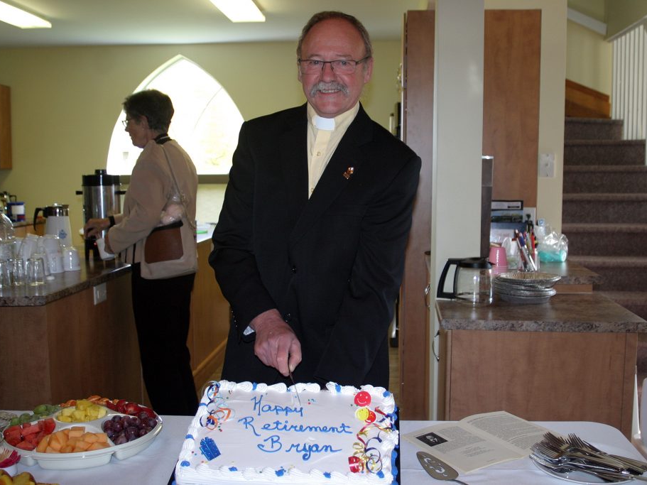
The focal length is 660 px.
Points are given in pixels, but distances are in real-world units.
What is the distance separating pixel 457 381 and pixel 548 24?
2853mm

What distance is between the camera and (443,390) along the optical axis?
2320mm

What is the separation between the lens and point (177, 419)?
4.88 ft

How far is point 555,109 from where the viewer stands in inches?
166

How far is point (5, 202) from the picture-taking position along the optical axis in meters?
7.39

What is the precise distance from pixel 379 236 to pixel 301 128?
13.6 inches

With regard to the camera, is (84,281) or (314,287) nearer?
(314,287)

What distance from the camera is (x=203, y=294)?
450 cm

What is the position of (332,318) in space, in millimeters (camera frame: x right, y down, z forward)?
(21, 187, 1629)

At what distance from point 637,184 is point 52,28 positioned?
5637mm

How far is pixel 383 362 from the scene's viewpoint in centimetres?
171

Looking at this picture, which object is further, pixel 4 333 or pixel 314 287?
pixel 4 333

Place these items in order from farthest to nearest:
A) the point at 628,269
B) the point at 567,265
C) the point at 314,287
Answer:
the point at 628,269, the point at 567,265, the point at 314,287

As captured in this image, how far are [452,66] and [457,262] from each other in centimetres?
74

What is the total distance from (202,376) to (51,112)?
4810 millimetres

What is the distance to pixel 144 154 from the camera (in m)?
3.14

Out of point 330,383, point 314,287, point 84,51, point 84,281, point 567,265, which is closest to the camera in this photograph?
point 330,383

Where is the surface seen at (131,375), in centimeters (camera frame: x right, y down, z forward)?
(-98, 69, 342)

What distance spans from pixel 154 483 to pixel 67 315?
67.8 inches

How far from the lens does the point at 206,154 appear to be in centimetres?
798

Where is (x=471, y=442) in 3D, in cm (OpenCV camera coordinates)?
(30, 41, 135)

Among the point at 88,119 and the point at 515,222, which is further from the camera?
the point at 88,119

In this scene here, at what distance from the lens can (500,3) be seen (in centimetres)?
434
